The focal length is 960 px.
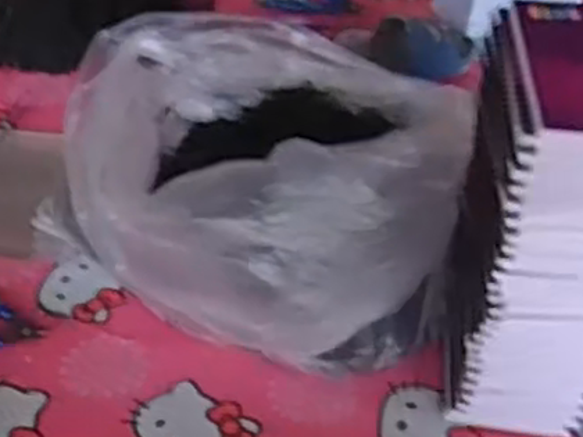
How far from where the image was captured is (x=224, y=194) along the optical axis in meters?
0.672

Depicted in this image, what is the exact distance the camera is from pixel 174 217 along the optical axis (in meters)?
0.696

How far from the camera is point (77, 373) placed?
0.738 m

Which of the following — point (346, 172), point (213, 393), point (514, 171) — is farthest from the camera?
point (213, 393)

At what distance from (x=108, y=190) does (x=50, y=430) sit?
7.45 inches

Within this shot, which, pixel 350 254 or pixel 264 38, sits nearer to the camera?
pixel 350 254

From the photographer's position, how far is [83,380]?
28.88 inches

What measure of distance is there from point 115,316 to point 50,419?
4.28 inches

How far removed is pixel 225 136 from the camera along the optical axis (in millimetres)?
842

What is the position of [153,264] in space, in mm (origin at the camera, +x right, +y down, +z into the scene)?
(-106, 35, 729)

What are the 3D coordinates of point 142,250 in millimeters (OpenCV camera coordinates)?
(-115, 25, 730)

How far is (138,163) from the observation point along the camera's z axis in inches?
30.81

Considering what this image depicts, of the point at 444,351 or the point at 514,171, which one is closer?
the point at 514,171

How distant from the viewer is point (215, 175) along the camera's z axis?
2.287 ft

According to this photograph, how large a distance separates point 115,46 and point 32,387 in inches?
12.65

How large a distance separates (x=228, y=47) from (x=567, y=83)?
40.3cm

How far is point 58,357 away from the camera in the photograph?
2.459ft

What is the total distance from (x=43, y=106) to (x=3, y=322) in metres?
0.307

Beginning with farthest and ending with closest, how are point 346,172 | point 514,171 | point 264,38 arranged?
point 264,38 > point 346,172 > point 514,171

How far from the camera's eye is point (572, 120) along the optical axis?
545 mm

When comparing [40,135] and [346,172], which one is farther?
[40,135]

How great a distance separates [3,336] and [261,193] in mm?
267

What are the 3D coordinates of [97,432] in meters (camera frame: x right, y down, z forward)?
(-0.144, 0.159, 0.699)
